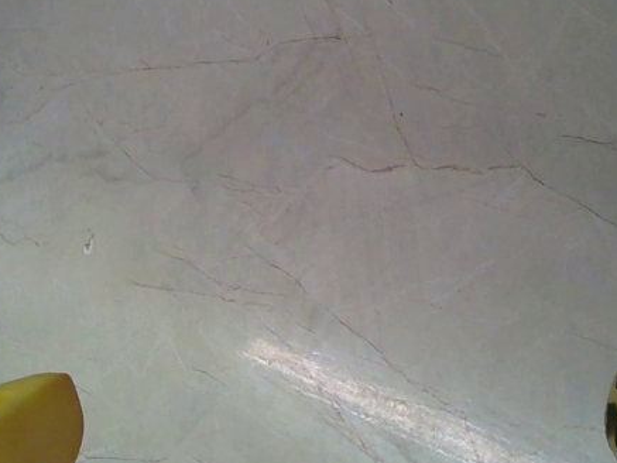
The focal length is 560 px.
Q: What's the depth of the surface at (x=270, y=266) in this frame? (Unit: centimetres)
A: The range from the camera to the surface at (x=270, y=266) is 22.4cm.
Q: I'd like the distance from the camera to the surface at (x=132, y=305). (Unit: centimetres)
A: From where the picture was taken, the surface at (x=132, y=305) is about 26.3cm away.
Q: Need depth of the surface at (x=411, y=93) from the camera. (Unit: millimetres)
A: Along the camera's viewing axis, the surface at (x=411, y=93) is 191mm out.
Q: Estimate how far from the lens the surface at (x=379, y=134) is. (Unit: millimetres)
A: The surface at (x=379, y=134) is at a depth of 198mm.
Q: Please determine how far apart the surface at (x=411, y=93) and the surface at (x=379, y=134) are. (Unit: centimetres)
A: The direct distance between the surface at (x=411, y=93) and the surface at (x=379, y=134) works out to 1.9cm.
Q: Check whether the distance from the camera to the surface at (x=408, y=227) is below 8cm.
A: Nope
